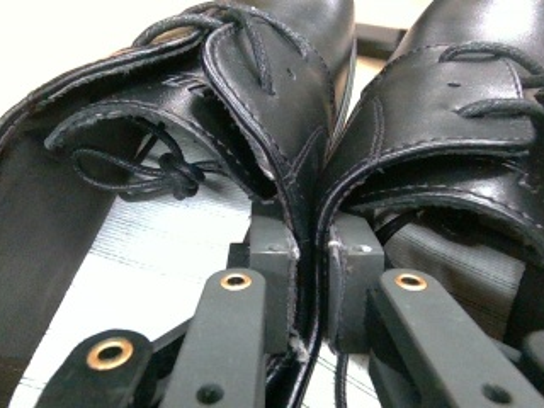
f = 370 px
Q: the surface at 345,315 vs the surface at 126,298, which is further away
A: Of the pair the surface at 345,315 and the surface at 126,298, the one farther out is the surface at 126,298.
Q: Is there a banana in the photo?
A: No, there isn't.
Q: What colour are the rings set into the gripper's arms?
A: The rings are a gold or brass colour.
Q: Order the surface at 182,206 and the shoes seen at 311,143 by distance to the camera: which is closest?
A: In the depth comparison of the surface at 182,206 and the shoes seen at 311,143, the closer one is the shoes seen at 311,143.
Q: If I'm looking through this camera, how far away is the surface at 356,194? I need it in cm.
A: From the look of it, the surface at 356,194 is 9 centimeters from the camera.
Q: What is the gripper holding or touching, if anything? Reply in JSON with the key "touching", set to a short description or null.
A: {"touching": "the edges of black leather lace-up shoes"}
